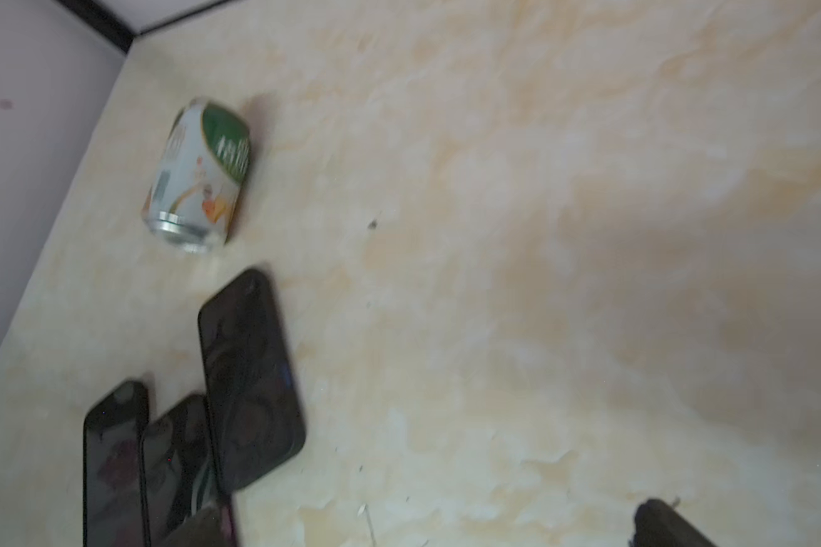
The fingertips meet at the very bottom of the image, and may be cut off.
Input: How far must the arm move sideways so the gripper is aligned with the black phone case at [139, 404]? A rough figure will do. Spell it out.
Output: Left: twenty-five centimetres
Input: How far does the drink can sit to either side of the jaws? A rough figure will do. Spell it out.
Output: Left: nineteen centimetres
Input: Where does the black-cased phone at [181, 487] sit laterally compared with the fingertips? A rough figure will do. Spell it out.
Output: Left: eighteen centimetres
Input: How far must the end effector move forward until its tips are level with the drink can? A rough figure will do. Spell it out.
Output: Twenty-eight centimetres
Input: How much reach is still needed along the approach axis to get level with the black-cased phone at [181, 487]? A rough figure will do. Spell it out.
Output: Fifteen centimetres
Input: In gripper-forward terms, how far away is the black phone case at [139, 404] from the tips? A rough figure will do. Spell it out.
Output: Twenty-two centimetres
